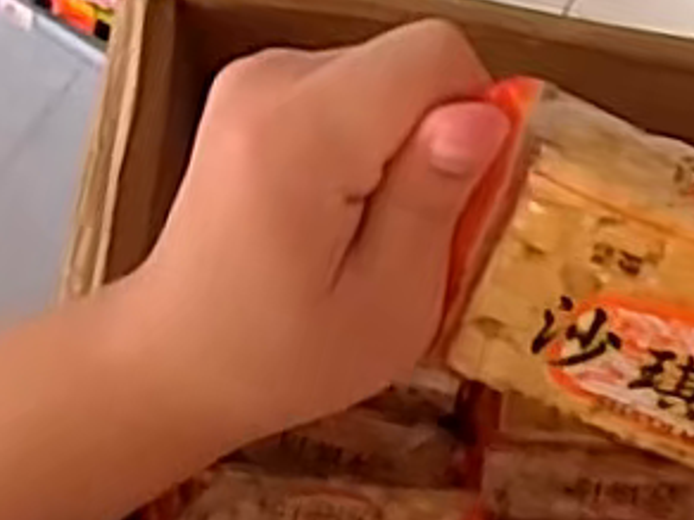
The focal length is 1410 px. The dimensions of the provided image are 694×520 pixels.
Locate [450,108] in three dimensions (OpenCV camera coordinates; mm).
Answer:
(22, -32, 295)

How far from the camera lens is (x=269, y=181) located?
299 millimetres

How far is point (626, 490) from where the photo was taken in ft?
1.84

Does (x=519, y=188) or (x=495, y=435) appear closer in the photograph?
(x=519, y=188)

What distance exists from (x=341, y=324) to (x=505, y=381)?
44 mm

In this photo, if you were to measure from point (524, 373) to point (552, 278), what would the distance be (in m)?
0.03

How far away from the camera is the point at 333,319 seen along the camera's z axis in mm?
320

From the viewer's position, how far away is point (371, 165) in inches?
11.88

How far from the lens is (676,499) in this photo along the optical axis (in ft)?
1.83

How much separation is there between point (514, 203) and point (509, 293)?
22mm

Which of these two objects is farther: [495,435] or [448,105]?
[495,435]

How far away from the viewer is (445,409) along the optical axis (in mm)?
580

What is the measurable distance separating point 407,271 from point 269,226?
3.4 centimetres

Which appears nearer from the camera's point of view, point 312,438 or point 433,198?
point 433,198

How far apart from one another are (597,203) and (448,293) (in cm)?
5.1

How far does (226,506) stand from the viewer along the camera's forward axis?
0.49 meters

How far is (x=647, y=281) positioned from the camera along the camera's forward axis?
306 mm

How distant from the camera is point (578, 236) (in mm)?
304

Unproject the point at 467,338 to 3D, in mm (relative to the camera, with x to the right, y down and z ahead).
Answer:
(29, 19, 336)

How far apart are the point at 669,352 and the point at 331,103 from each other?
9.4 centimetres

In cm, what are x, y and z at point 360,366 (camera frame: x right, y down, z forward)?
(0.3, 2.5, 33.3)
